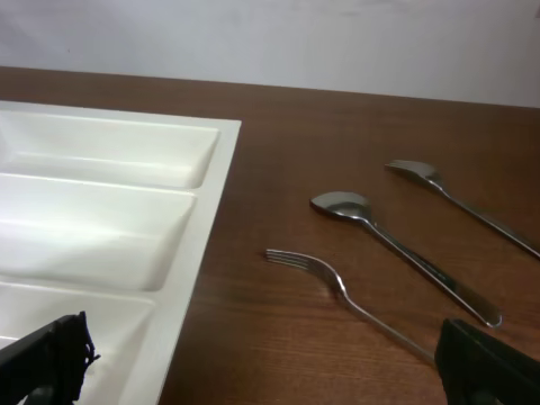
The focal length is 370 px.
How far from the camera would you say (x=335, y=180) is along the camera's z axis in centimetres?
40.3

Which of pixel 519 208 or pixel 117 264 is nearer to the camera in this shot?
pixel 117 264

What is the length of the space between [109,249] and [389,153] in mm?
334

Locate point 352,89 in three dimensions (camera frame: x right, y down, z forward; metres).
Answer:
(0.132, -0.181, 0.587)

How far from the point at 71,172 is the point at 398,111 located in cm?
44.5

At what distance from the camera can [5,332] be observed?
23.8 centimetres

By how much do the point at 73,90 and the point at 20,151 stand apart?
0.628ft

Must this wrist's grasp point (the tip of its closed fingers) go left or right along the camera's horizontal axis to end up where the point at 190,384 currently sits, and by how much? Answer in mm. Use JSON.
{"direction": "left", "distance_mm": 47}

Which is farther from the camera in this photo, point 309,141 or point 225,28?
point 225,28

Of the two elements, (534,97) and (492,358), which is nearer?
(492,358)

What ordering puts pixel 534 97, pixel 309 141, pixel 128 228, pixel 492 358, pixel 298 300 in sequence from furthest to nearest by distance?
1. pixel 534 97
2. pixel 309 141
3. pixel 128 228
4. pixel 298 300
5. pixel 492 358

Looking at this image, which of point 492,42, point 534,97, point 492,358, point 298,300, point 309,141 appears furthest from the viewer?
point 534,97

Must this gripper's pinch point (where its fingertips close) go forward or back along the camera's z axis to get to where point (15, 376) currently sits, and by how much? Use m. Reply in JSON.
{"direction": "back", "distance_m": 0.028}

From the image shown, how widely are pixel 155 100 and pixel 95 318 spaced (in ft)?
1.26

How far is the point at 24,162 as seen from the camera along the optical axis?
1.270ft

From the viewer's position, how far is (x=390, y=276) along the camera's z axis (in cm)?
30.5

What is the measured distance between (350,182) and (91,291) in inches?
10.95

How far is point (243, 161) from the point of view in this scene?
423 millimetres

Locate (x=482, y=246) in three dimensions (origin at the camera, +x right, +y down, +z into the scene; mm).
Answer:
(193, 41, 336)

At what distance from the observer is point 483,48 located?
53.7 cm

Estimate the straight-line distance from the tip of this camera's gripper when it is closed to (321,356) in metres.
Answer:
0.17

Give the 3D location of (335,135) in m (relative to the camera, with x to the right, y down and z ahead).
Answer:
(0.086, -0.088, 0.481)

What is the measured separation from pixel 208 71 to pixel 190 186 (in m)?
0.28

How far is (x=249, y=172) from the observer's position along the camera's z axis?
40.6 cm

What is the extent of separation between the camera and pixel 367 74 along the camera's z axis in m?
0.57

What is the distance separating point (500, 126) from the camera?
525mm

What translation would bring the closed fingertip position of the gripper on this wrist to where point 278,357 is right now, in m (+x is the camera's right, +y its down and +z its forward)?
(0.008, 0.070, 0.152)
